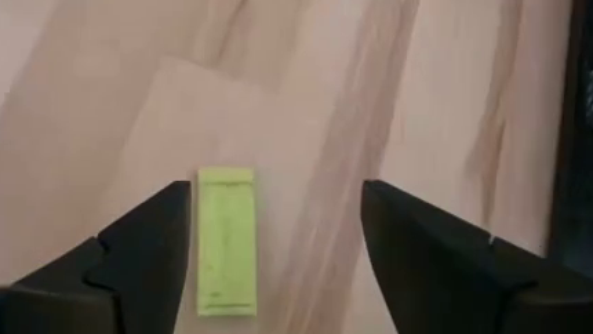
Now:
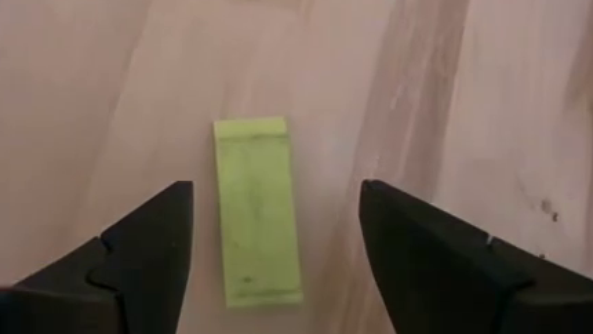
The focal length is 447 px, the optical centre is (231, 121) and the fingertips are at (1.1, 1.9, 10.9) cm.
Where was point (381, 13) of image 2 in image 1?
[332, 95]
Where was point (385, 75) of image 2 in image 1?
[332, 144]
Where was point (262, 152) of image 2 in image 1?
[233, 196]
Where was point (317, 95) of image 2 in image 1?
[279, 155]
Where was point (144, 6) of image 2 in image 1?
[150, 74]
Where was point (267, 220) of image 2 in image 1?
[234, 250]
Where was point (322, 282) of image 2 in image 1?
[273, 300]
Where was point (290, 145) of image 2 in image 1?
[255, 192]
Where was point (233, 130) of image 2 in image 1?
[213, 176]
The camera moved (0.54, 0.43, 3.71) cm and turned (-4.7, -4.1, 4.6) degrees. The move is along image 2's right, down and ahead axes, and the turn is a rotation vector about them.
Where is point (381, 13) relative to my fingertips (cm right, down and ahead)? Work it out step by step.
In image 1: (332, 95)
Lens distortion: small
With the camera's turn undone = (332, 95) rotated by (4.7, 4.1, -4.6) degrees = (363, 48)
Parallax in y = 48 - 13 = 35 px
Pixels from centre = 48 - 121 = -73 px
Depth = (focal length * move down - pixels from centre * move ahead) / parallax = (447 * 0.43 - (-73) * 3.71) / 35 = (192.21 - (-270.83)) / 35 = 463.04 / 35 = 13.2 cm
Right of the camera = (x - centre x) * depth / focal length = (381 - 231) * 13.2 / 447 = 4.4 cm
Down from the camera = (y - centre y) * depth / focal length = (13 - 121) * 13.2 / 447 = -3.2 cm
Offset = (right, down, depth) - fingertips = (4.4, -3.2, 13.2) - (1.1, 1.9, 10.9) = (3.3, -5.1, 2.3) cm
Between the fingers? no
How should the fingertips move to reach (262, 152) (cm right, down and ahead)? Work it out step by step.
In image 1: (233, 196)
Lens distortion: small
With the camera's turn undone = (233, 196) rotated by (4.7, 4.1, -4.6) degrees = (269, 157)
Parallax in x = 269 - 262 = 7 px, too small to triangulate
Estimated depth: about 12.1 cm
Right of the camera = (x - centre x) * depth / focal length = (262 - 231) * 12.1 / 447 = 0.8 cm
Down from the camera = (y - centre y) * depth / focal length = (152 - 121) * 12.1 / 447 = 0.8 cm
Offset = (right, down, depth) - fingertips = (0.8, 0.8, 12.1) - (1.1, 1.9, 10.9) = (-0.3, -1.1, 1.2) cm
Between the fingers? maybe
